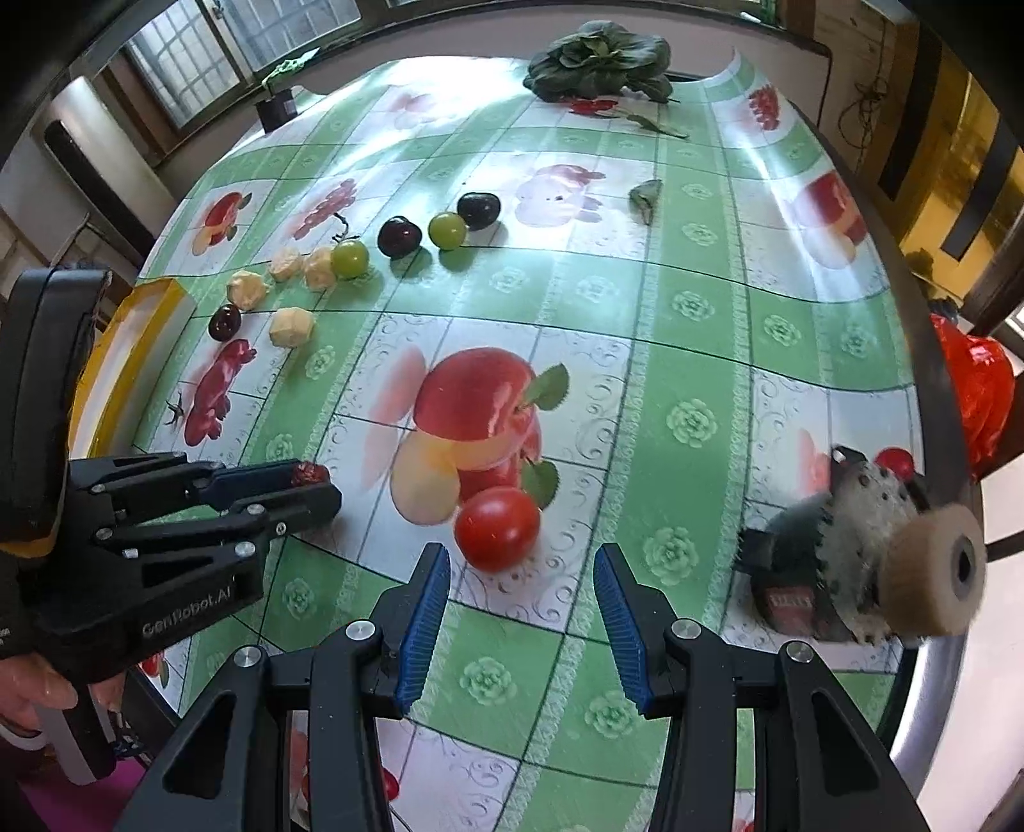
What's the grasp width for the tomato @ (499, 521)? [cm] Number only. 3.1
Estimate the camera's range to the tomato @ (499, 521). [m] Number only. 0.136
